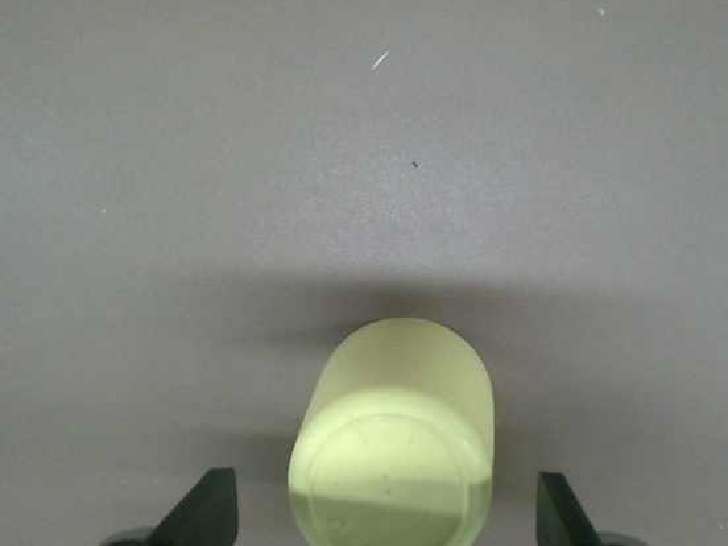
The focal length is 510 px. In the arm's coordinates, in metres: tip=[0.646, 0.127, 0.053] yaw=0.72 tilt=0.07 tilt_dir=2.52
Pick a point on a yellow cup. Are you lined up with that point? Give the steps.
Yellow cup: at (391, 455)
Spot straight below the gripper: (391, 484)
Offset right in the image ≈ 0.002 m
Offset up in the image ≈ 0.019 m
Image right, in the arm's axes = (cos(yaw), sin(yaw)) = (cos(0.72), sin(0.72)) = (0.752, 0.659)
Image up, in the arm's axes = (-sin(yaw), cos(yaw)) = (-0.659, 0.752)
Move = offset right × image right + offset up × image up = 0.002 × (0.752, 0.659) + 0.019 × (-0.659, 0.752) = (-0.011, 0.016) m
New position = tip + move = (0.646, 0.127) + (-0.011, 0.016) = (0.635, 0.143) m
Distance to move = √((-0.011)² + 0.016²) = 0.019 m
Lined up (within 0.02 m)? 0.019 < 0.02, so yes
